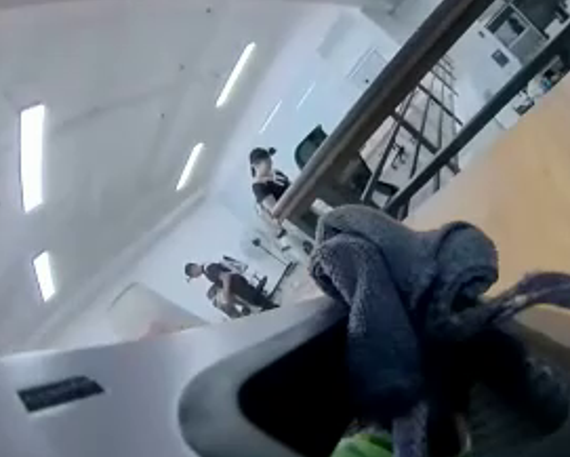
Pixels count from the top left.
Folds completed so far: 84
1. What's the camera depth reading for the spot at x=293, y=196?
0.896 metres
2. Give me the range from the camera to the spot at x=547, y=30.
4.177 metres
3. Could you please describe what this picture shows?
It is a tilted view of a bright white room with long ceiling lights, dark metal railings and figures in the background, and a bunched-up piece of fabric close to the camera.
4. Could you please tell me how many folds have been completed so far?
So far, 84 folds have been completed.
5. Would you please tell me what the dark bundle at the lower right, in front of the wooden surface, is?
It is a crumpled dark blue-grey cloth.
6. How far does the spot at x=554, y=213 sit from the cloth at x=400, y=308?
0.317 metres
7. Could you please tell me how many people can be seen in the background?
Two people
